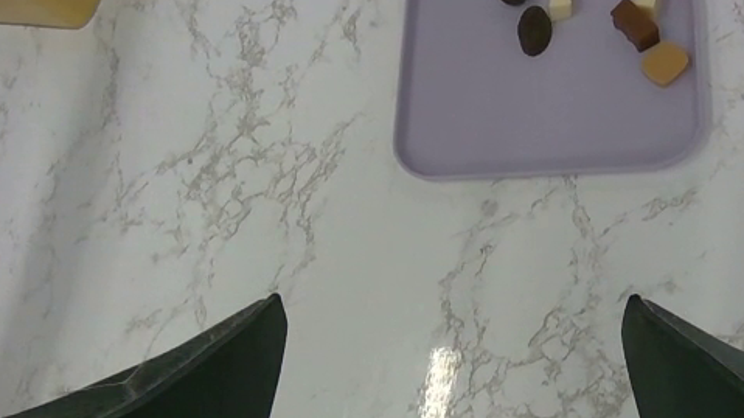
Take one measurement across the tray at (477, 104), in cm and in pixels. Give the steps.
Actual size ≈ 23.1 cm
Edges: (404, 17), (704, 17)
Size in the image = 704 - 404 = 300 px
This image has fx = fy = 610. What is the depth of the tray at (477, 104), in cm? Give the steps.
Distance from the camera = focal length × actual size / size in the image = 610 × 23.1 / 300 = 47.0 cm
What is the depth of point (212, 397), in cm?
10.6
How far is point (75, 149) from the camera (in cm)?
58.5
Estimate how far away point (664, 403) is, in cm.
11.9
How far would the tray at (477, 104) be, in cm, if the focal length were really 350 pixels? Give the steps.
Distance from the camera = focal length × actual size / size in the image = 350 × 23.1 / 300 = 27.0 cm
